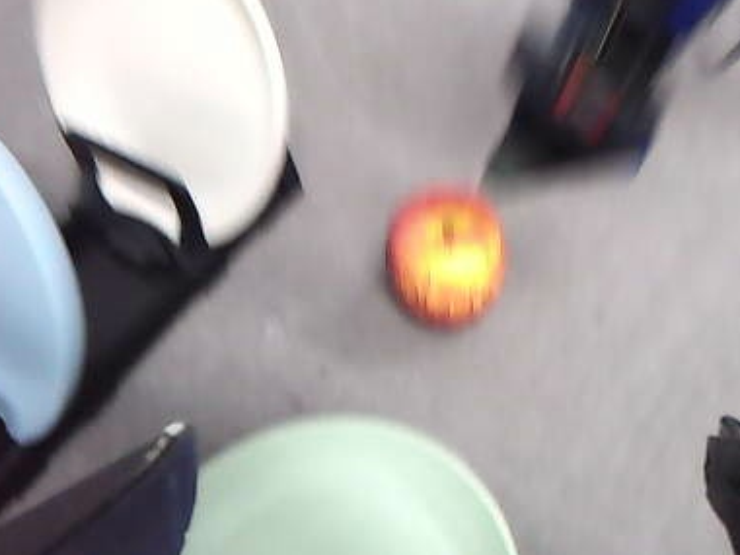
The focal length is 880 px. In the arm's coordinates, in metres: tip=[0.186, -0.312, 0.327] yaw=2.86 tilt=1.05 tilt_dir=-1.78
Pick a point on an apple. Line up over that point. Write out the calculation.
Apple: at (443, 258)
Spot straight below the gripper: below the image
Error right in the image ≈ -0.040 m
Error up in the image ≈ 0.252 m
Image right, in the arm's axes = (cos(yaw), sin(yaw)) = (cos(2.86), sin(2.86)) = (-0.961, 0.278)
Image up, in the arm's axes = (-sin(yaw), cos(yaw)) = (-0.278, -0.961)
Move = error right × image right + error up × image up = -0.040 × (-0.961, 0.278) + 0.252 × (-0.278, -0.961) = (-0.032, -0.253) m
New position = tip + move = (0.186, -0.312) + (-0.032, -0.253) = (0.154, -0.565) m
Distance to move = √((-0.032)² + (-0.253)²) = 0.255 m
Lined up already (within 0.02 m)? 0.255 ≥ 0.02, so no
